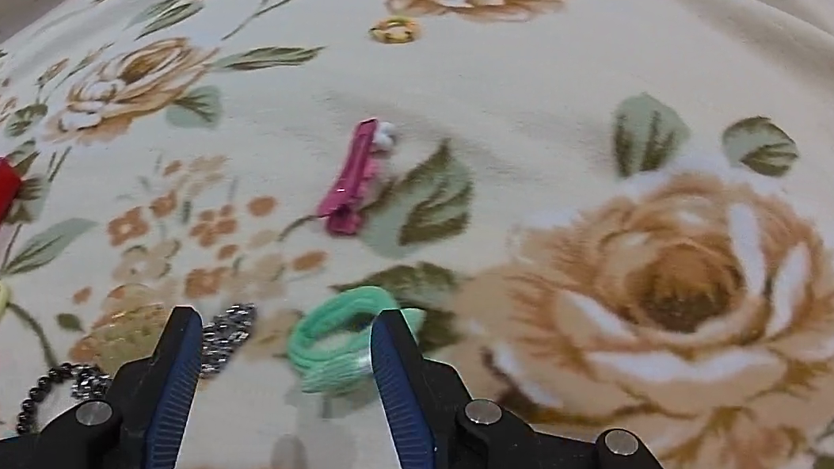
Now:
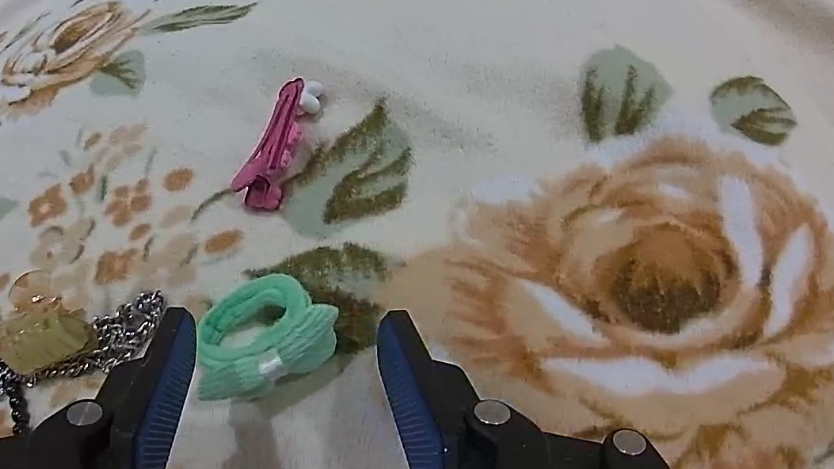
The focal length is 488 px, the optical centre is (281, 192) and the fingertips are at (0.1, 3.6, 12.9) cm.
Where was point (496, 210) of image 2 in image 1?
[545, 234]
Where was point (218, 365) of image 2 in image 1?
[312, 365]
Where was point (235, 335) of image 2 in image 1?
[325, 340]
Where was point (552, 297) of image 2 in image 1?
[592, 304]
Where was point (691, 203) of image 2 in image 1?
[704, 227]
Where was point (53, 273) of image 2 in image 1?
[141, 288]
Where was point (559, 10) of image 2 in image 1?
[594, 61]
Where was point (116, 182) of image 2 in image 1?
[199, 207]
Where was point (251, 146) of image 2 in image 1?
[330, 178]
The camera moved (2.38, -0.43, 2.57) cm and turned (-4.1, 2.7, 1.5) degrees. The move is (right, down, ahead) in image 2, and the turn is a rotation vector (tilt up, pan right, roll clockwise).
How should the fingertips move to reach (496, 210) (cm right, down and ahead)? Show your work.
Same point in image 1: (545, 234)
Lens distortion: too large to triangulate
Depth ~ 14.6 cm
Right of the camera ~ 6.9 cm
Down from the camera ~ 0.6 cm
Offset = (right, down, depth) - fingertips = (6.9, 0.6, 14.6) - (0.1, 3.6, 12.9) = (6.8, -3.0, 1.7) cm
Would closing now pinch that exact spot? no
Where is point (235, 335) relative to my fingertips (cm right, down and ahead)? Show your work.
Same point in image 1: (325, 340)
Lens distortion: small
Corrected for the turn = (325, 340) rotated by (4.1, -2.7, -1.5) degrees = (305, 301)
Shift in x = 305 - 235 = 70 px
Pixels from centre = 305 - 281 = 24 px
Depth = (focal length * move right - pixels from centre * move ahead) / shift = (488 * 2.38 - 24 * 2.57) / 70 = (1161.44 - 61.68) / 70 = 1099.76 / 70 = 15.7 cm
Right of the camera = (x - centre x) * depth / focal length = (235 - 281) * 15.7 / 488 = -1.5 cm
Down from the camera = (y - centre y) * depth / focal length = (335 - 192) * 15.7 / 488 = 4.6 cm
Offset = (right, down, depth) - fingertips = (-1.5, 4.6, 15.7) - (0.1, 3.6, 12.9) = (-1.6, 1.0, 2.8) cm
Would closing now pinch that exact spot? no
